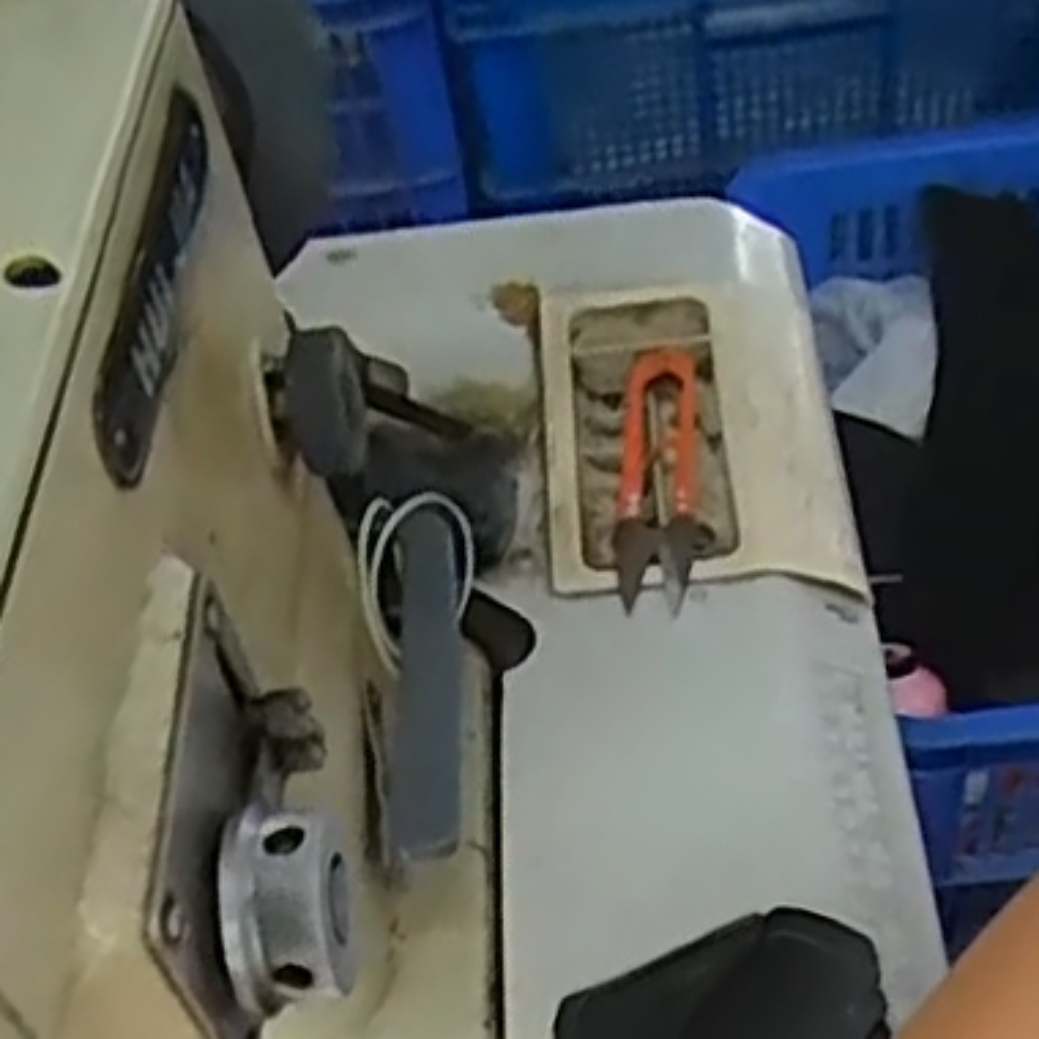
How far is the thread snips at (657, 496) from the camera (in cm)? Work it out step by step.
Endpoints: (673, 346), (673, 613)
Physical size ≈ 9.0 cm
Size in the image = 613 - 346 = 267 px
Focal length ≈ 1610 px
Depth = focal length * physical size / size in the image = 1610 * 9.0 / 267 = 54.3 cm
